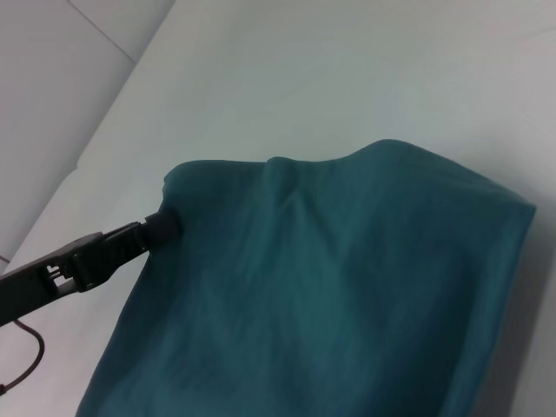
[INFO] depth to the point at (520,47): 329 millimeters.
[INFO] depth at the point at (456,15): 391 millimeters.
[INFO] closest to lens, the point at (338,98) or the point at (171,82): The point at (338,98).
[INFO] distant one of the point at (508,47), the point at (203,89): The point at (203,89).
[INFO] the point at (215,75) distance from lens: 634 millimeters.
